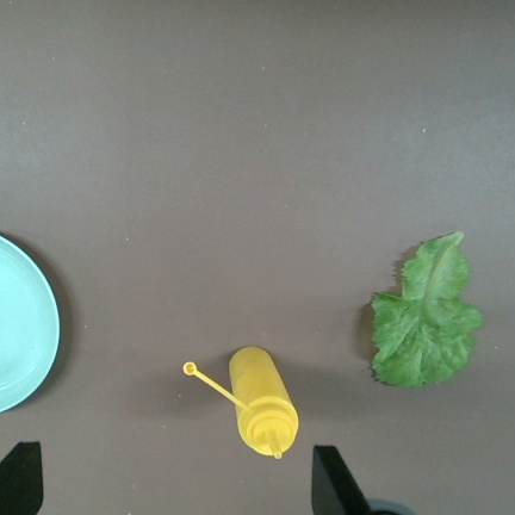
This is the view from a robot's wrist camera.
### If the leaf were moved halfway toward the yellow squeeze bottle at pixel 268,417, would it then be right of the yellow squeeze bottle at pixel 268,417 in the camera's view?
yes

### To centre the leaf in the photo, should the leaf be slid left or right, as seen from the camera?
left

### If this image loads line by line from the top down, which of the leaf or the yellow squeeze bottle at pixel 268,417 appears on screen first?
the leaf

